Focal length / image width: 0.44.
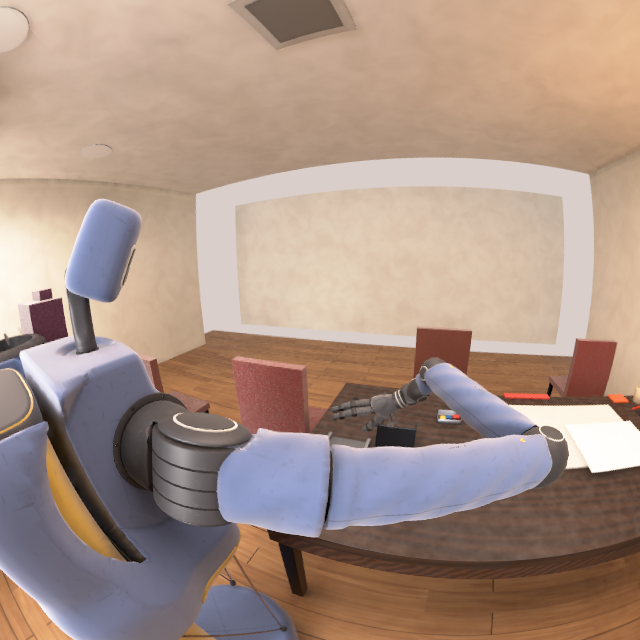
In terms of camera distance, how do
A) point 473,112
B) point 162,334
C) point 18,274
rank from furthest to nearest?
point 162,334, point 18,274, point 473,112

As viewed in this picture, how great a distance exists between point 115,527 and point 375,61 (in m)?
2.31

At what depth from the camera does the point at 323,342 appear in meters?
5.04

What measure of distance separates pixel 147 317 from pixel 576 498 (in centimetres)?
487.0

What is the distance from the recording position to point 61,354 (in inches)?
12.18

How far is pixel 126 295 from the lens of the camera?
11.150 ft

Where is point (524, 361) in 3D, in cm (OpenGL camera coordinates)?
(320.1, -65.0, -355.4)

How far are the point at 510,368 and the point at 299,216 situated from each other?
4774mm

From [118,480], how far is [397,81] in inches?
95.45

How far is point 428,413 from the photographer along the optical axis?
49.41 inches

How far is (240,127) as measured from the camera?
2180 millimetres

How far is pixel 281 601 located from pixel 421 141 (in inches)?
156.23

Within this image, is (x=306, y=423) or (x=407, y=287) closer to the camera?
(x=306, y=423)

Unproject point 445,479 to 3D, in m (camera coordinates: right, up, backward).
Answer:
(0.155, -0.198, -0.285)

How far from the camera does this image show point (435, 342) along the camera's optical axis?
204.3 centimetres

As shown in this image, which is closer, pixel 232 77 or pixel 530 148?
pixel 232 77

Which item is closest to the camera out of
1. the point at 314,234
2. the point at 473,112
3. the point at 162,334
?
the point at 473,112

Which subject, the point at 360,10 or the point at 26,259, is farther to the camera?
the point at 26,259

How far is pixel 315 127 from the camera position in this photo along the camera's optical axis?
7.618 ft

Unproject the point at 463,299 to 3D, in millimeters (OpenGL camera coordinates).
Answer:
(2644, 378, -4706)

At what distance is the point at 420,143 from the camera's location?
8.542 feet

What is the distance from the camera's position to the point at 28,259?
1.92 metres

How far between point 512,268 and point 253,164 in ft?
15.24
